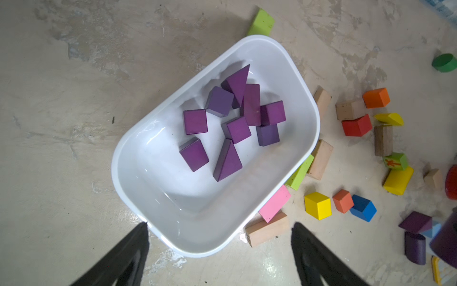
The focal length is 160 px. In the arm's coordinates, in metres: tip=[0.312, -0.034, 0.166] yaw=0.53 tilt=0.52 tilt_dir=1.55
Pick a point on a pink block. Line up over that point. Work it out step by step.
Pink block: pixel (281, 196)
Spot straight below the gripper: (192, 172)
Gap right in the image ~ 0.145 m
Gap up in the image ~ -0.044 m
Image right, in the arm's axes = (cos(yaw), sin(yaw)) = (cos(0.53), sin(0.53)) = (0.863, 0.506)
Image up, in the arm's axes = (-sin(yaw), cos(yaw)) = (-0.506, 0.863)
Move = gap right * image right + gap up * image up = 0.145 * (0.863, 0.506) + (-0.044) * (-0.506, 0.863) = (0.147, 0.035) m
Goal = tip + move = (0.312, -0.034) + (0.147, 0.035) = (0.459, 0.001) m
Distance to move = sqrt(0.147**2 + 0.035**2) = 0.151 m
Lined up already (within 0.02 m)? 0.151 >= 0.02, so no
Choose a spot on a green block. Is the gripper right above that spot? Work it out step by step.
Green block: pixel (264, 21)
Spot straight below the gripper: (192, 172)
Gap right in the image ~ 0.105 m
Gap up in the image ~ 0.209 m
Image right, in the arm's axes = (cos(yaw), sin(yaw)) = (cos(0.53), sin(0.53)) = (0.863, 0.506)
Image up, in the arm's axes = (-sin(yaw), cos(yaw)) = (-0.506, 0.863)
Move = gap right * image right + gap up * image up = 0.105 * (0.863, 0.506) + 0.209 * (-0.506, 0.863) = (-0.015, 0.233) m
Goal = tip + move = (0.312, -0.034) + (-0.015, 0.233) = (0.297, 0.199) m
Distance to move = sqrt((-0.015)**2 + 0.233**2) = 0.233 m
Lined up (within 0.02 m)? 0.233 >= 0.02, so no
